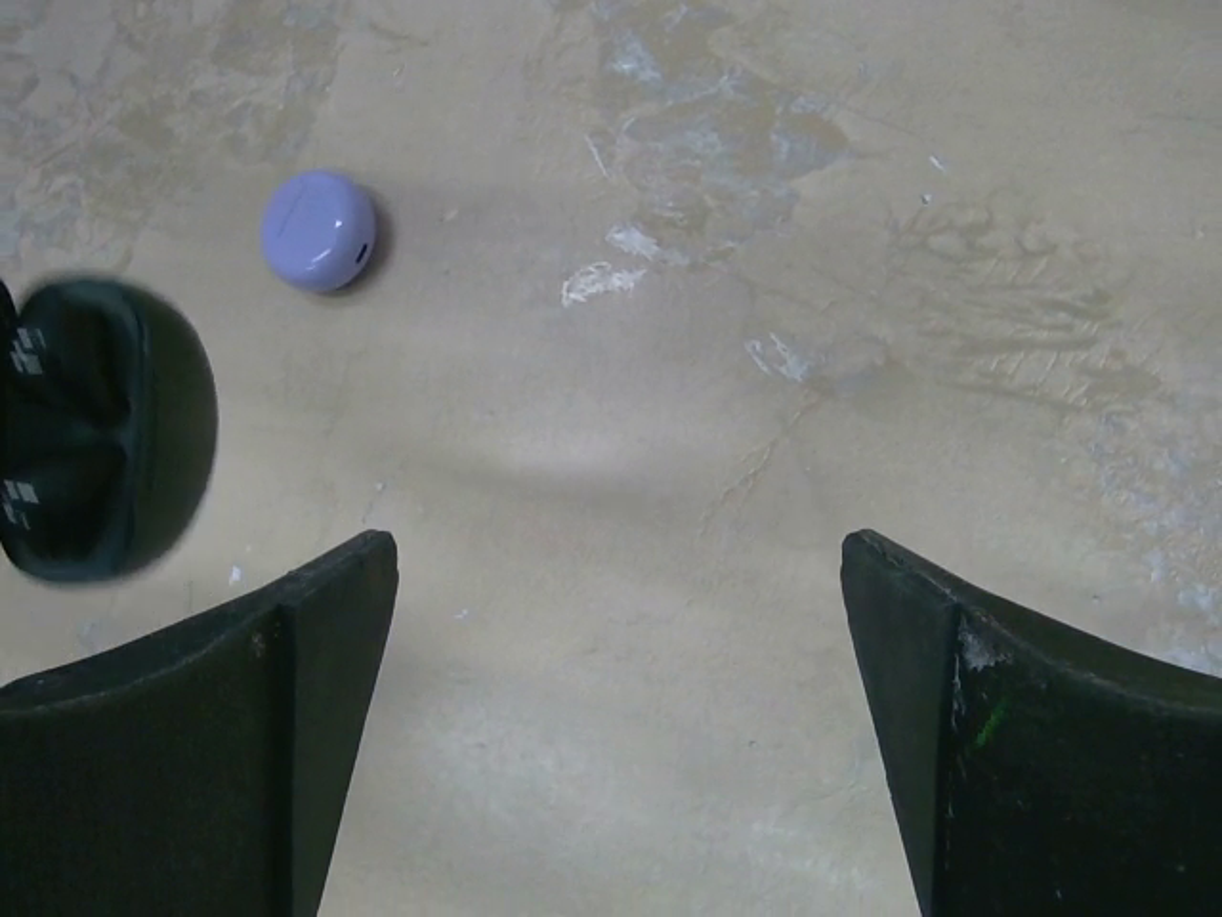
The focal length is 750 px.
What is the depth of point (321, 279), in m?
0.300
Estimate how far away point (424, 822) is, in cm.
28.1
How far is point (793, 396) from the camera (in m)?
0.259
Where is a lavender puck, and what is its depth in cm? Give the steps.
Pixel: (319, 230)
Edges: (303, 290), (333, 173)
Apparent span = √((333 - 303)² + (290 - 173)²) = 121 px
Actual span ≈ 4.8 cm
Distance = focal length × actual span / apparent span = 750 × 4.8 / 121 = 29.8 cm
